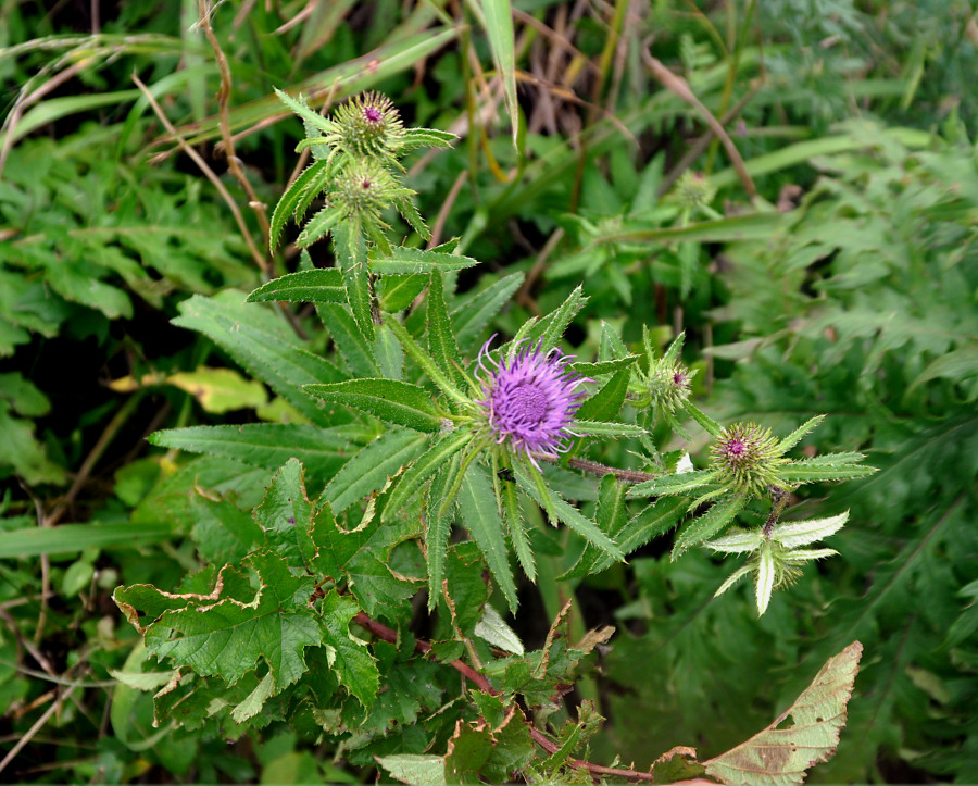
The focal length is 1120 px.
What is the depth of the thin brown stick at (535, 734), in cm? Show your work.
Edges: (356, 614), (629, 781)
Actual span ≈ 9.0 cm
Span in the image = √((629 - 356)² + (781 - 614)²) = 320 px
Distance = focal length × actual span / span in the image = 1120 × 9.0 / 320 = 31.5 cm
